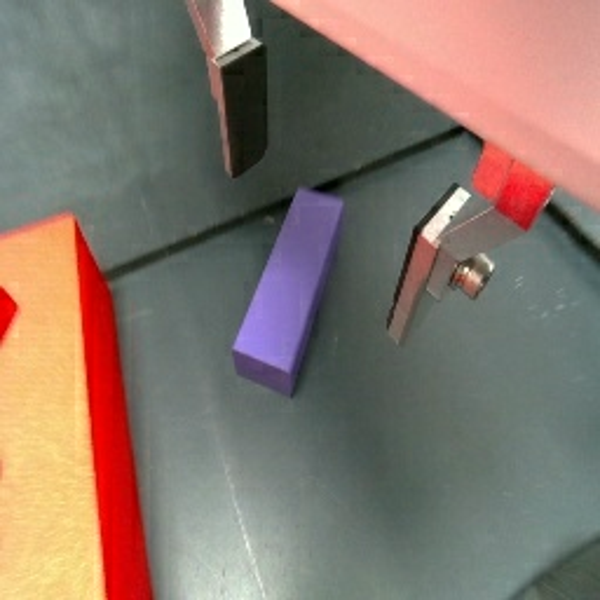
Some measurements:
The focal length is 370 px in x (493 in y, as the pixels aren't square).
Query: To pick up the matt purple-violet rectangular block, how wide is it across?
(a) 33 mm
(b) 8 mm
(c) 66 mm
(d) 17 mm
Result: a
